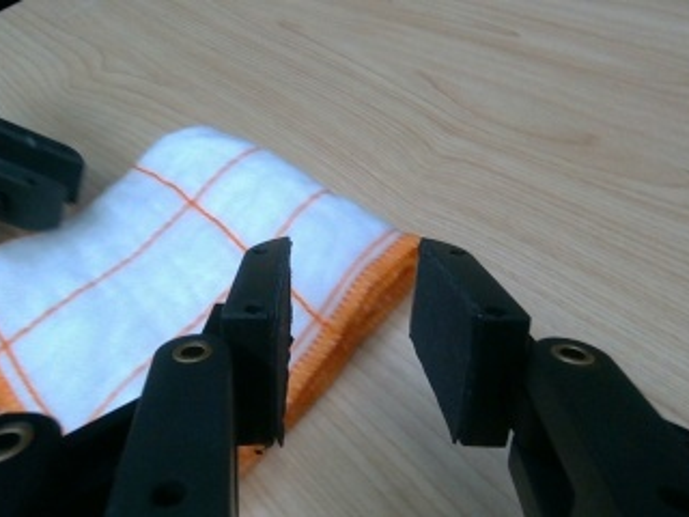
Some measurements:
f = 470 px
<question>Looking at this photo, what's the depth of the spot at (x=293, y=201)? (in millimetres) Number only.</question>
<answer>181</answer>
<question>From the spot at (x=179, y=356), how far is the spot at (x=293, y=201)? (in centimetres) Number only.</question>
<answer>12.0</answer>
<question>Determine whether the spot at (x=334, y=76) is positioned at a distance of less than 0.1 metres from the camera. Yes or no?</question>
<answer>No</answer>
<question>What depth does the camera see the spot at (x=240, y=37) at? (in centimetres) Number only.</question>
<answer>31.1</answer>
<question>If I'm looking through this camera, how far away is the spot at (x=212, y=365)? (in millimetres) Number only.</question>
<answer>65</answer>
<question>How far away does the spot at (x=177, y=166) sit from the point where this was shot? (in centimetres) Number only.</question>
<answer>20.2</answer>
